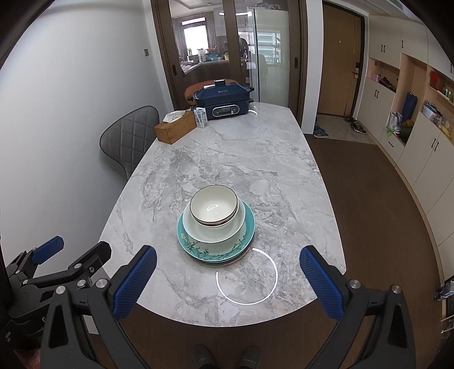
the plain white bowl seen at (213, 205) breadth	0.117 m.
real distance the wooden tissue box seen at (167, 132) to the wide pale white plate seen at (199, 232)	0.590 m.
